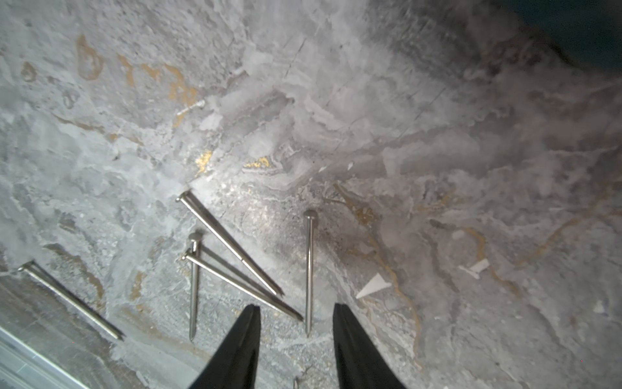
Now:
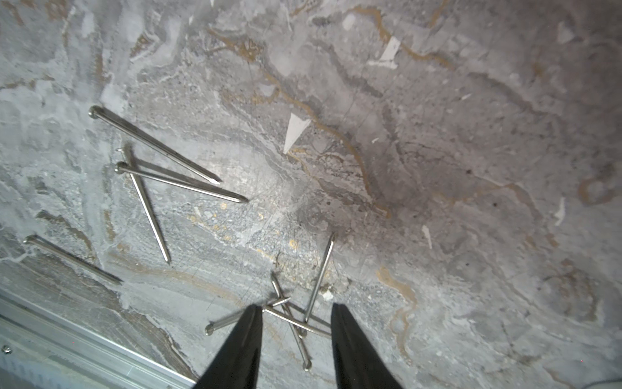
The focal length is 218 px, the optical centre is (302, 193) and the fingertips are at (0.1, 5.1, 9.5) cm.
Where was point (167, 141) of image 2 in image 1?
[246, 245]
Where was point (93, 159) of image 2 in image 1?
[151, 226]
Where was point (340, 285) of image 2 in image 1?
out of view
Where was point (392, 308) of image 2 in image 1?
out of view
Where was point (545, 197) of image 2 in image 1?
out of view
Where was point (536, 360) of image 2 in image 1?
out of view
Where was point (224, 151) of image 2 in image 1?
[300, 275]
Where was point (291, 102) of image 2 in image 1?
[381, 266]
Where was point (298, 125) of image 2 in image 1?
[379, 283]
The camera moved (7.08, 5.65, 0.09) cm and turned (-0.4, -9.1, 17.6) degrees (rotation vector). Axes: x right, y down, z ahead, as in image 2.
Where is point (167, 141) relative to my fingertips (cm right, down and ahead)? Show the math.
Match in image 1: (246, 245)
Lens distortion: small
Corrected for the turn = (246, 245) rotated by (0.4, 9.1, -17.6) degrees = (299, 251)
Parallax in x = 299 − 167 = 132 px
Pixels from centre = 299 − 302 = -3 px
Depth = (focal length × move right − pixels from centre × move ahead) ÷ parallax = (218 × 7.08 − (-3) × 0.09) ÷ 132 = (1543.44 − (-0.27)) ÷ 132 = 1543.71 ÷ 132 = 11.7 cm
Right of the camera ≈ -7.2 cm
Down from the camera ≈ -2.6 cm
From the fingertips = (right, down, depth) − fingertips = (-7.2, -2.6, 11.7) − (0.1, 5.1, 9.5) = (-7.3, -7.7, 2.2) cm
Would closing now pinch that exact spot? no
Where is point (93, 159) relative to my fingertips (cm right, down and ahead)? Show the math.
Match in image 1: (151, 226)
Lens distortion: small
Corrected for the turn = (151, 226) rotated by (0.4, 9.1, -17.6) degrees = (212, 257)
Parallax in x = 212 − 93 = 119 px
Pixels from centre = 212 − 302 = -90 px
Depth = (focal length × move right − pixels from centre × move ahead) ÷ parallax = (218 × 7.08 − (-90) × 0.09) ÷ 119 = (1543.44 − (-8.1)) ÷ 119 = 1551.54 ÷ 119 = 13.0 cm
Right of the camera = (x − centre x) × depth ÷ focal length = (93 − 302) × 13.0 ÷ 218 = -12.5 cm
Down from the camera = (y − centre y) × depth ÷ focal length = (159 − 193) × 13.0 ÷ 218 = -2.0 cm
From the fingertips = (right, down, depth) − fingertips = (-12.5, -2.0, 13.0) − (0.1, 5.1, 9.5) = (-12.6, -7.1, 3.5) cm
Would closing now pinch that exact spot? no
